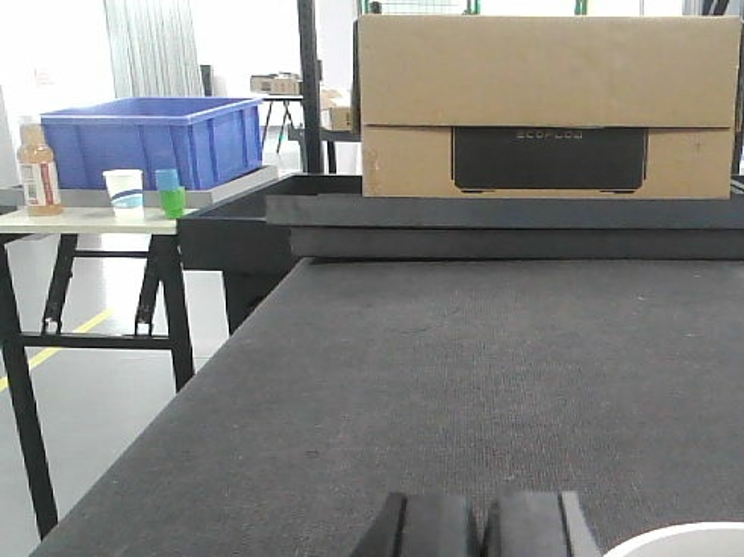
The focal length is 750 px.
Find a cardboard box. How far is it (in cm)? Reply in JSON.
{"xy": [544, 106], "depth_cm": 91.0}
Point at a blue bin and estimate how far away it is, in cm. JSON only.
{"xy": [152, 140], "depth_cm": 143.6}
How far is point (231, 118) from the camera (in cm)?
160.6
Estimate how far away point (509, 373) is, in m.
0.604
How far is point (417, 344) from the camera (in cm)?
67.1
